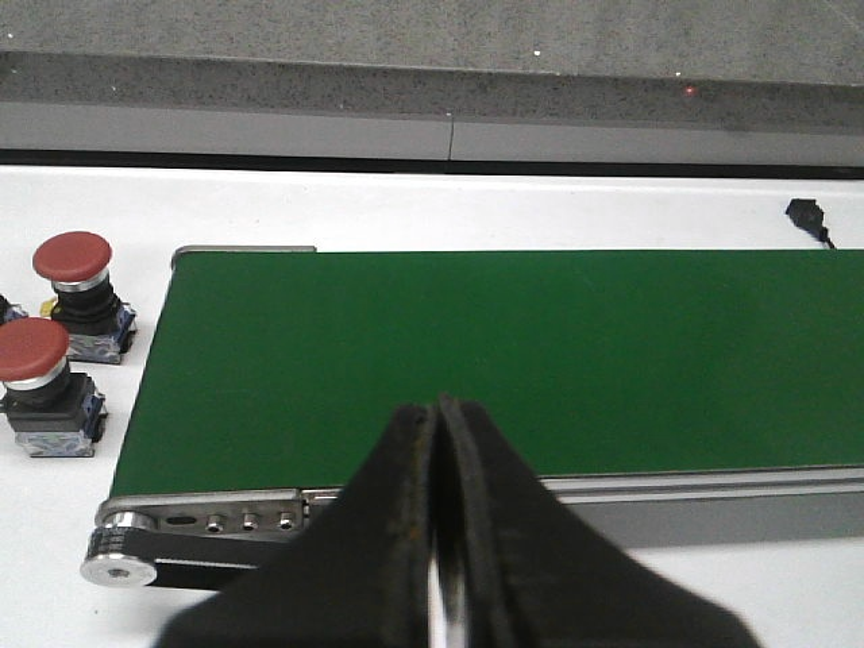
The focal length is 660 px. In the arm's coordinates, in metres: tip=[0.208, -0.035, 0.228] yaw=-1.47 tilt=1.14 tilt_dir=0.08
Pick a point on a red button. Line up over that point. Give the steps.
Red button: at (70, 257)
Spot straight below the gripper: below the image
Error right in the image ≈ -0.182 m
Error up in the image ≈ 0.209 m
Image right, in the arm's axes = (cos(yaw), sin(yaw)) = (cos(-1.47), sin(-1.47)) = (0.101, -0.995)
Image up, in the arm's axes = (-sin(yaw), cos(yaw)) = (0.995, 0.101)
Move = error right · image right + error up · image up = -0.182 · (0.101, -0.995) + 0.209 · (0.995, 0.101) = (0.190, 0.202) m
New position = tip + move = (0.208, -0.035) + (0.190, 0.202) = (0.398, 0.167) m
Distance to move = √(0.190² + 0.202²) = 0.277 m
Lined up before the move (within 0.02 m)? 0.277 ≥ 0.02, so no
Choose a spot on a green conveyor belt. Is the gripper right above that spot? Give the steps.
Green conveyor belt: at (613, 361)
Spot straight below the gripper: below the image
Error right in the image ≈ 0.106 m
Error up in the image ≈ 0.160 m
Image right, in the arm's axes = (cos(yaw), sin(yaw)) = (cos(-1.47), sin(-1.47)) = (0.101, -0.995)
Image up, in the arm's axes = (-sin(yaw), cos(yaw)) = (0.995, 0.101)
Move = error right · image right + error up · image up = 0.106 · (0.101, -0.995) + 0.160 · (0.995, 0.101) = (0.170, -0.089) m
New position = tip + move = (0.208, -0.035) + (0.170, -0.089) = (0.378, -0.124) m
Distance to move = √(0.170² + (-0.089)²) = 0.192 m
Lined up (within 0.02 m)? 0.192 ≥ 0.02, so no
